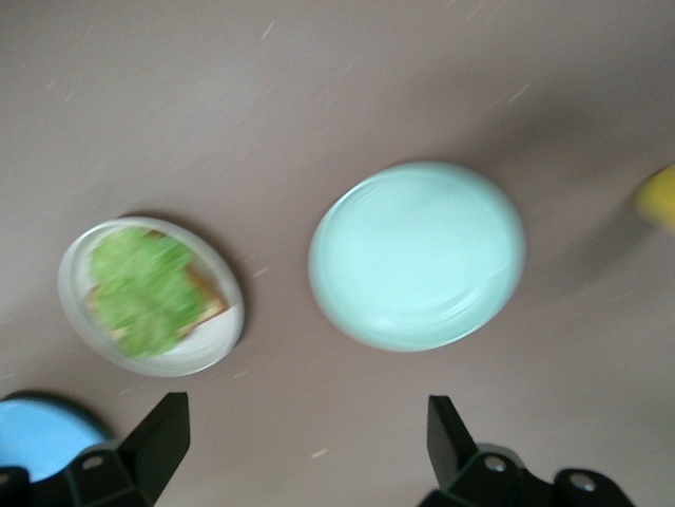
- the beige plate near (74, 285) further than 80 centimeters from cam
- no
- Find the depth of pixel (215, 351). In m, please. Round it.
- 0.48 meters
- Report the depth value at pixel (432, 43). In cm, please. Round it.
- 35 centimeters
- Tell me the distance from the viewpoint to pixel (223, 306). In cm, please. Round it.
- 46 centimeters
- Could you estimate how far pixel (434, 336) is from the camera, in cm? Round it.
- 45 centimeters
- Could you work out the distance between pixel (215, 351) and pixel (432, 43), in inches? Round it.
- 16 inches
